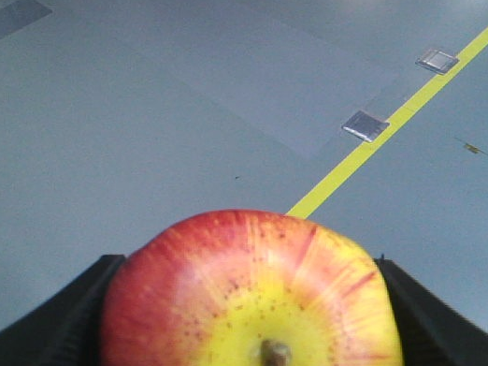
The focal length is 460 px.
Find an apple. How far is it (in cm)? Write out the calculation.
Location: (247, 312)
Endpoints: (102, 312), (392, 312)
Size in pixels = 392 − 102 = 290 px
Physical size ≈ 6.3 cm
Depth = focal length × physical size / size in pixels = 460 × 6.3 / 290 = 10.0 cm
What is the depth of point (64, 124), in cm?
168.4
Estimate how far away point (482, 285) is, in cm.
117.0
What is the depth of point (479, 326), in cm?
110.9
